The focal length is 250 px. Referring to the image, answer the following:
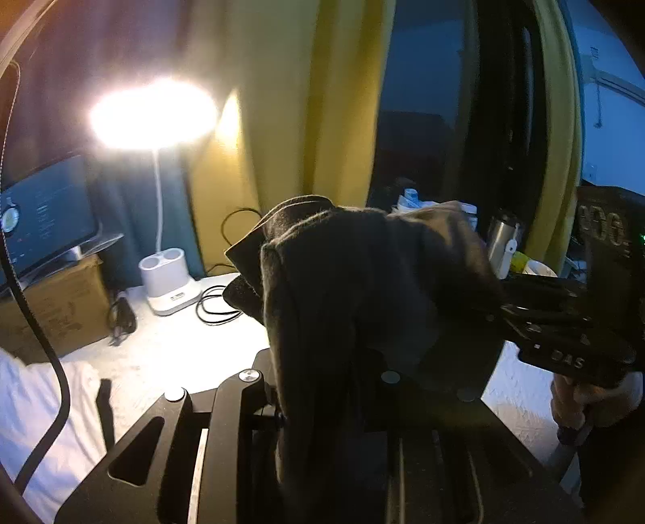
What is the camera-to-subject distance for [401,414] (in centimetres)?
6.0

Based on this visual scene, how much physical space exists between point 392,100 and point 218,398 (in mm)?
869

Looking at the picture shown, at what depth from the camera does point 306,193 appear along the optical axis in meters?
0.514

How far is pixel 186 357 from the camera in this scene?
0.296 meters

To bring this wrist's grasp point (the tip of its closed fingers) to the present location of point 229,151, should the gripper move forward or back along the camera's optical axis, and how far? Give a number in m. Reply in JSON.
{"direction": "forward", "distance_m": 0.207}

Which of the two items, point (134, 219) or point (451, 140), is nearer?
point (134, 219)

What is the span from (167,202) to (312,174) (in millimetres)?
281

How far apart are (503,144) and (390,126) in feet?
1.994

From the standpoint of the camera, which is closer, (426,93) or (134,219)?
(134,219)

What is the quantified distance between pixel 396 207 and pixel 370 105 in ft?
0.869

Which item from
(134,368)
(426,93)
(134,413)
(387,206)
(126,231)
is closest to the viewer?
(134,413)

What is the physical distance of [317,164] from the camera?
0.457m

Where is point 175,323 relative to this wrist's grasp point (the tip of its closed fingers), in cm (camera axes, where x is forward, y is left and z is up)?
(21.6, 23.4, -5.7)

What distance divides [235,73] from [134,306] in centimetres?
42.5

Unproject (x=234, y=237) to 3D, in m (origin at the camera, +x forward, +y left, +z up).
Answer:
(0.447, 0.161, 0.057)

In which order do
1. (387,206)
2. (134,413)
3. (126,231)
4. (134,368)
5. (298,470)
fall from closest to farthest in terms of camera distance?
(298,470)
(134,413)
(134,368)
(126,231)
(387,206)

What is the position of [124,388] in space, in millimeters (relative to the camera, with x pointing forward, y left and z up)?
(222, 261, -162)

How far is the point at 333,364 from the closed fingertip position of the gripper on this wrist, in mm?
50

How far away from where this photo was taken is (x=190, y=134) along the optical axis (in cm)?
30.4

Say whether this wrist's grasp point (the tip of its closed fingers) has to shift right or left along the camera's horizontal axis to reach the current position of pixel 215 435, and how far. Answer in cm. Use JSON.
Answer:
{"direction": "left", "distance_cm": 2.7}

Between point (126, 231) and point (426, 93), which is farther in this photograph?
point (426, 93)

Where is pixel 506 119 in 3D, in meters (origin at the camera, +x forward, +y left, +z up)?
(0.682, -0.788, 0.626)

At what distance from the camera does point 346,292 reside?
3.36 inches

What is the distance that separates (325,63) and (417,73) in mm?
521

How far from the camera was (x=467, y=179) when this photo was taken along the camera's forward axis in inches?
30.09

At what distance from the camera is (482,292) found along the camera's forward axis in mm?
134

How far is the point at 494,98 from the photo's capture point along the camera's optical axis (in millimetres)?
690
